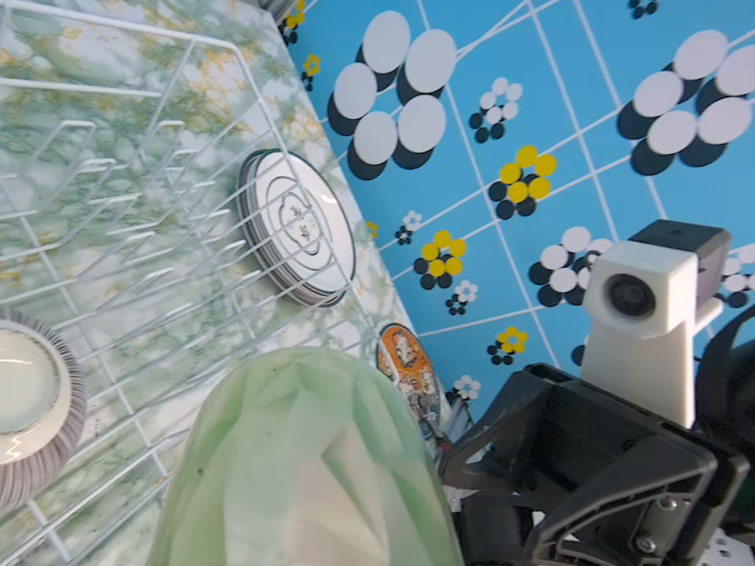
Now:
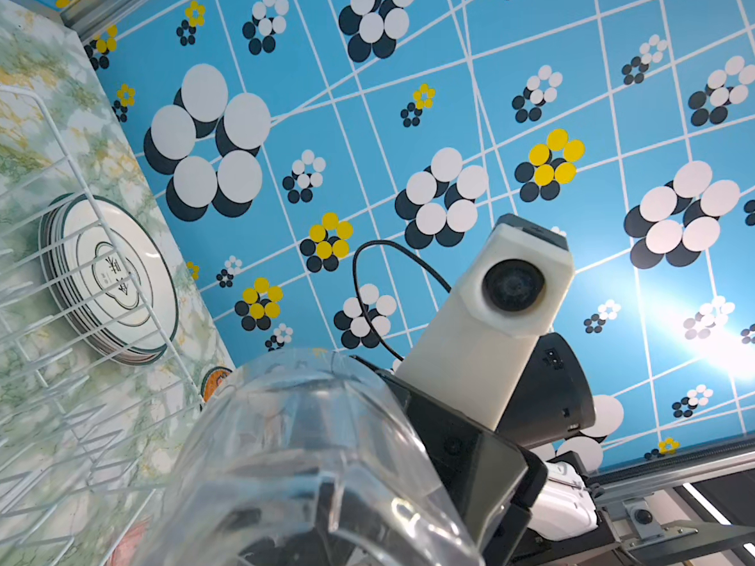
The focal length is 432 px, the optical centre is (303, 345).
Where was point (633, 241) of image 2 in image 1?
out of view
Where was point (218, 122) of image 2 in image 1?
[399, 70]
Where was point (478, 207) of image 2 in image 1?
[754, 104]
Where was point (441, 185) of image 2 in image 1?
[690, 85]
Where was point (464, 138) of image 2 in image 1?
[733, 12]
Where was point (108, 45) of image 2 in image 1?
[297, 19]
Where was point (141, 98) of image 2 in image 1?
[325, 65]
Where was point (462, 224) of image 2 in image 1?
[723, 133]
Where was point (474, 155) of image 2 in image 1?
[749, 31]
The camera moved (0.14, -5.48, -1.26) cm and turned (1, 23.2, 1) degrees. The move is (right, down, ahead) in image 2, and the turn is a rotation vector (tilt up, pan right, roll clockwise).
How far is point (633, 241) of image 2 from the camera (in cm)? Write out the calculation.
Match in image 1: out of view, so can't triangulate
Depth by eye ≈ 66.2 cm
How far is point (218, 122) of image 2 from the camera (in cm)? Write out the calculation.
Match in image 1: (399, 70)
Lens distortion: small, but non-square pixels can throw off triangulation
Depth by eye ≈ 70.5 cm
